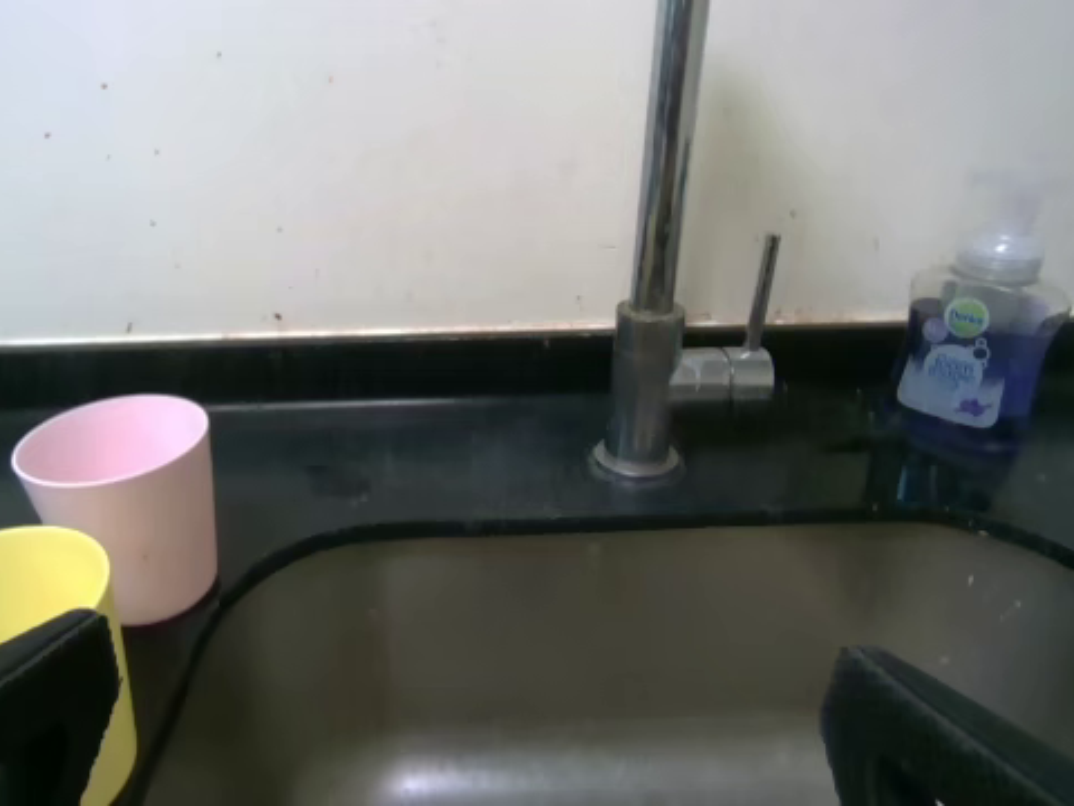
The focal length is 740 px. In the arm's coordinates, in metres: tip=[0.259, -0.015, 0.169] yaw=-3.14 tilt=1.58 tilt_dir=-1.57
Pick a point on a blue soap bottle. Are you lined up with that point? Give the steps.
Blue soap bottle: at (976, 336)
Spot straight below the gripper: below the picture
Offset right in the picture ≈ 0.273 m
Offset up in the picture ≈ 0.314 m
Picture right, in the arm's axes = (cos(yaw), sin(yaw)) = (cos(-3.14), sin(-3.14)) = (-1.000, -0.002)
Picture up, in the arm's axes = (-sin(yaw), cos(yaw)) = (0.002, -1.000)
Move = offset right × picture right + offset up × picture up = 0.273 × (-1.000, -0.002) + 0.314 × (0.002, -1.000) = (-0.272, -0.315) m
Goal = tip + move = (0.259, -0.015) + (-0.272, -0.315) = (-0.013, -0.330) m
Distance to move = √((-0.272)² + (-0.315)²) = 0.416 m
Lined up (within 0.02 m)? 0.416 ≥ 0.02, so no
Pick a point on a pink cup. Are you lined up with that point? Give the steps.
Pink cup: at (119, 504)
Spot straight below the gripper: below the picture
Offset right in the picture ≈ -0.145 m
Offset up in the picture ≈ 0.163 m
Picture right, in the arm's axes = (cos(yaw), sin(yaw)) = (cos(-3.14), sin(-3.14)) = (-1.000, -0.002)
Picture up, in the arm's axes = (-sin(yaw), cos(yaw)) = (0.002, -1.000)
Move = offset right × picture right + offset up × picture up = -0.145 × (-1.000, -0.002) + 0.163 × (0.002, -1.000) = (0.145, -0.163) m
Goal = tip + move = (0.259, -0.015) + (0.145, -0.163) = (0.404, -0.178) m
Distance to move = √(0.145² + (-0.163)²) = 0.218 m
Lined up (within 0.02 m)? 0.218 ≥ 0.02, so no
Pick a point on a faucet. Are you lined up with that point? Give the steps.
Faucet: at (663, 249)
Spot straight below the gripper: below the picture
Offset right in the picture ≈ 0.089 m
Offset up in the picture ≈ 0.290 m
Picture right, in the arm's axes = (cos(yaw), sin(yaw)) = (cos(-3.14), sin(-3.14)) = (-1.000, -0.002)
Picture up, in the arm's axes = (-sin(yaw), cos(yaw)) = (0.002, -1.000)
Move = offset right × picture right + offset up × picture up = 0.089 × (-1.000, -0.002) + 0.290 × (0.002, -1.000) = (-0.088, -0.290) m
Goal = tip + move = (0.259, -0.015) + (-0.088, -0.290) = (0.171, -0.305) m
Distance to move = √((-0.088)² + (-0.290)²) = 0.303 m
Lined up (within 0.02 m)? 0.303 ≥ 0.02, so no
